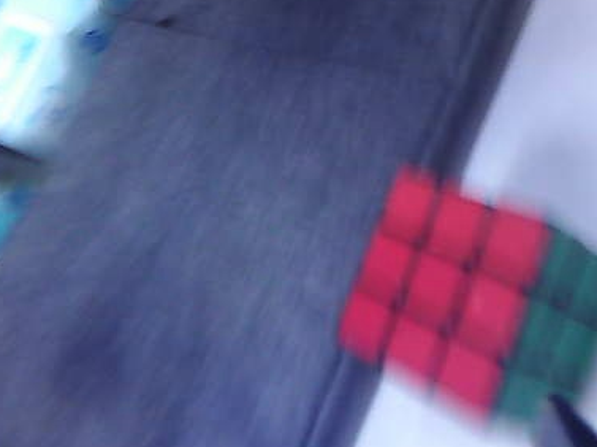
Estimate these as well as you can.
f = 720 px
Prompt: Would the gripper still be short of the cube located at (494,306) after advancing 18 centimeters in the direction it points?
[1] Yes
[2] No
Response: 2

Prompt: What is the lateral distance, with direction, from the gripper tips to the cube located at (494,306)?
[1] right 5 centimeters
[2] left 5 centimeters
Response: 1

